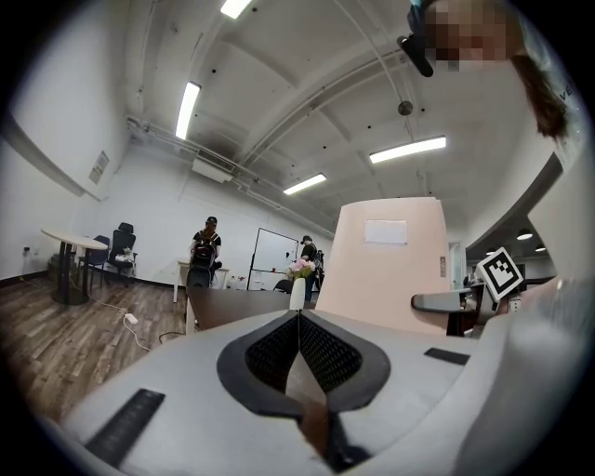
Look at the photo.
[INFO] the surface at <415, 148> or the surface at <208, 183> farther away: The surface at <208, 183>.
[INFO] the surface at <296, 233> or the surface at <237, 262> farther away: The surface at <296, 233>.
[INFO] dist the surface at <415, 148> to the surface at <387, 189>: 2.70 m.
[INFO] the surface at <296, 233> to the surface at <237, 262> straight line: 2.48 m.
